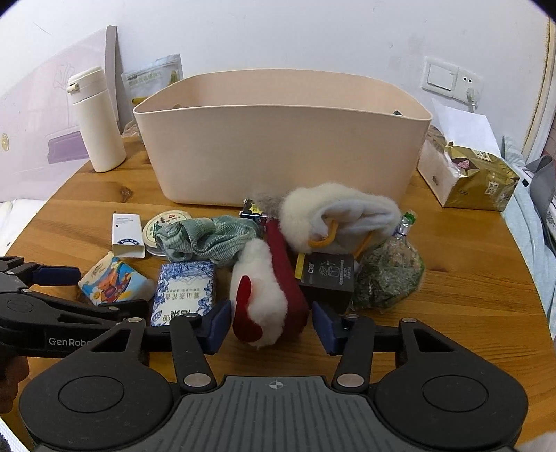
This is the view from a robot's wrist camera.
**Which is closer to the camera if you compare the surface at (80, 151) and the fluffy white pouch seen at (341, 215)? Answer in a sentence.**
The nearer to the camera, of the surface at (80, 151) and the fluffy white pouch seen at (341, 215), is the fluffy white pouch seen at (341, 215).

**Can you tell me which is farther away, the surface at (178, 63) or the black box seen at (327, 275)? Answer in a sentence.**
Of the surface at (178, 63) and the black box seen at (327, 275), the more distant from the viewpoint is the surface at (178, 63).

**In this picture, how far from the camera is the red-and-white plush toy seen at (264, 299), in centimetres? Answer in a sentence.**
The distance from the camera to the red-and-white plush toy seen at (264, 299) is 13.7 cm.

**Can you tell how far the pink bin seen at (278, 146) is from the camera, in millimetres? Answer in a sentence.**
The pink bin seen at (278, 146) has a depth from the camera of 202 mm.

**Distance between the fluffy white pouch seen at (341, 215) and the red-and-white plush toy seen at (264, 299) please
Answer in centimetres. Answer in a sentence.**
Measured point to point, the fluffy white pouch seen at (341, 215) and the red-and-white plush toy seen at (264, 299) are 8.1 cm apart.

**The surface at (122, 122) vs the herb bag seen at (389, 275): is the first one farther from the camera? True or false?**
True

